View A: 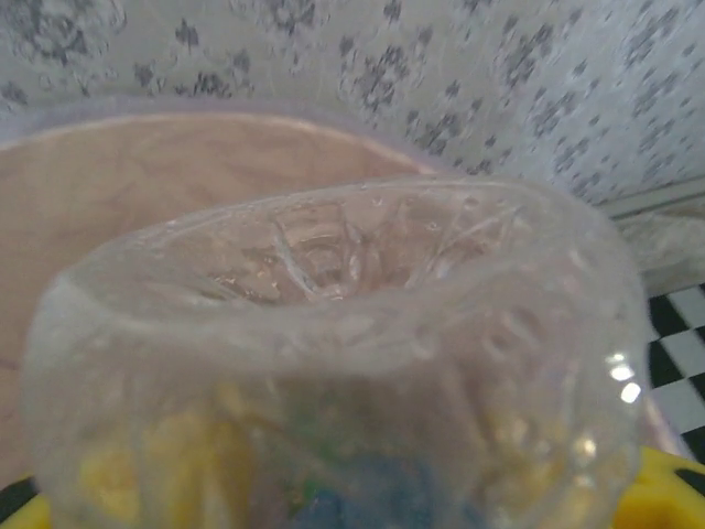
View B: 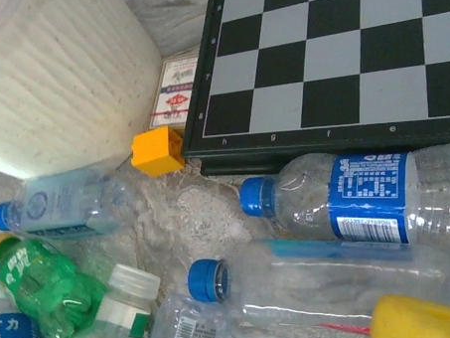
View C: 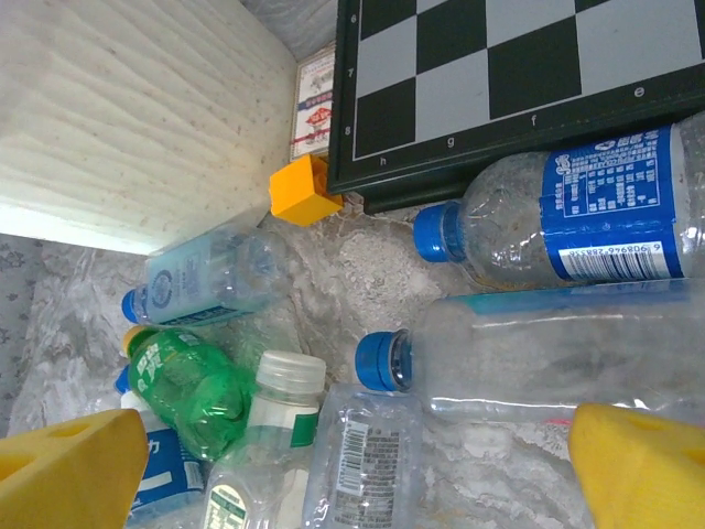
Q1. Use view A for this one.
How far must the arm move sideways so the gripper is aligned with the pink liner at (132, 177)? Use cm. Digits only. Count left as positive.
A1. 9

